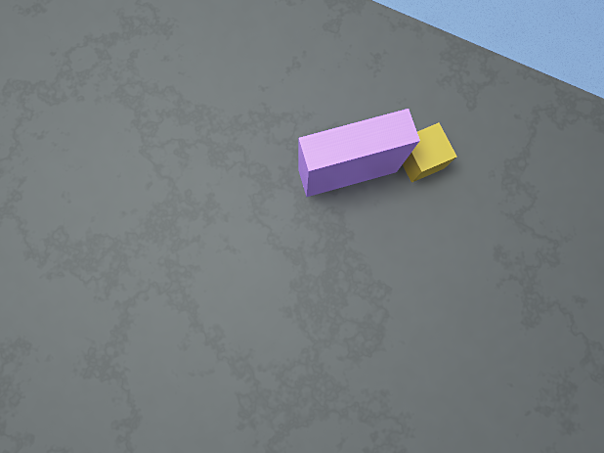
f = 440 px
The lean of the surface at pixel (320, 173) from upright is 0°.
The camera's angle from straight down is 10°.
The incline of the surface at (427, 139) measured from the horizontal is 0°.
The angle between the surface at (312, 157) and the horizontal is 0°.
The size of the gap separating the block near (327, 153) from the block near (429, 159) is 0.006 m.
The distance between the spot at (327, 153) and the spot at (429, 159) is 0.108 m.
